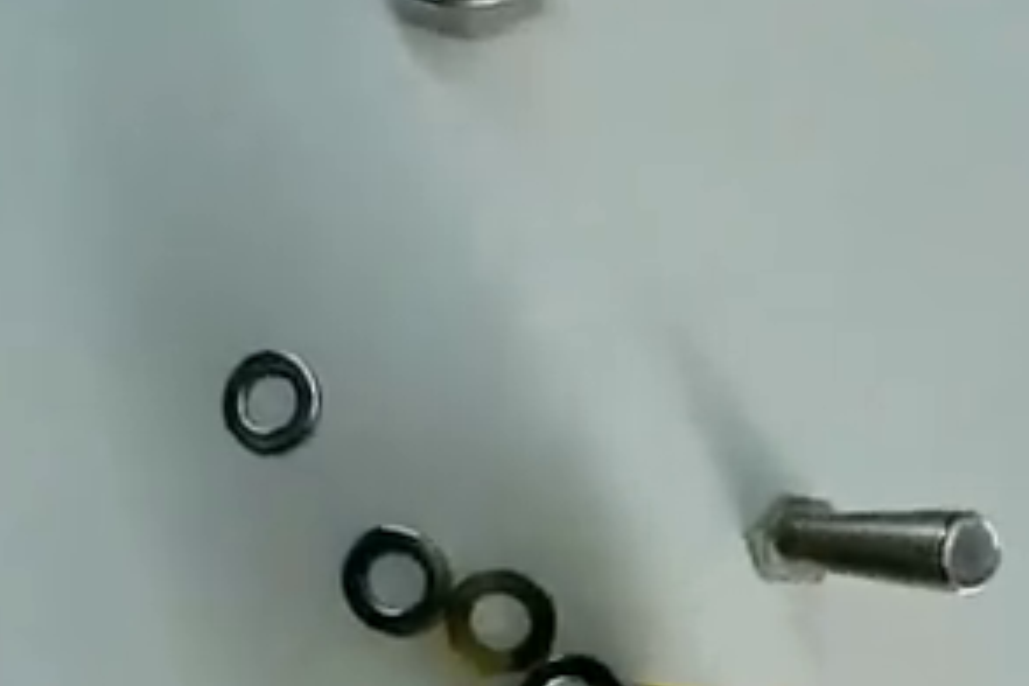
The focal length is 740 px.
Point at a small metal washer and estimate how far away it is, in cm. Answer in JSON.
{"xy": [271, 365], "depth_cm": 13.9}
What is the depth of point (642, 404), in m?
0.14
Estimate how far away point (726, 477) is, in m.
0.14
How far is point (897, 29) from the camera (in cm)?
15.8
